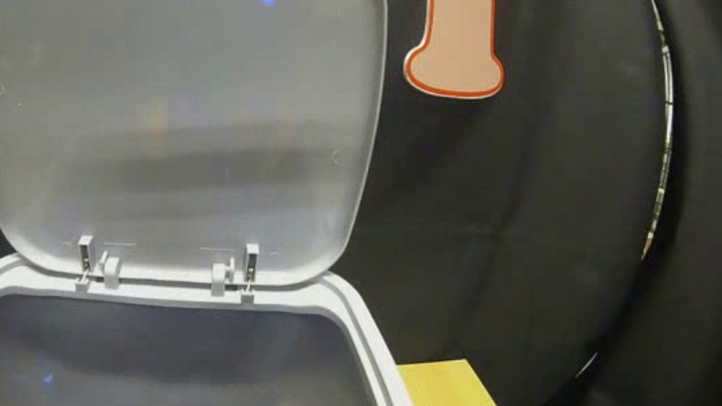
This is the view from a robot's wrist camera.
the white desktop bin at (x=155, y=289) depth value = 20.3 centimetres
depth of the spot at pixel (x=30, y=166) = 15.7 centimetres
the spot at pixel (x=523, y=270) camera distance = 59.6 centimetres
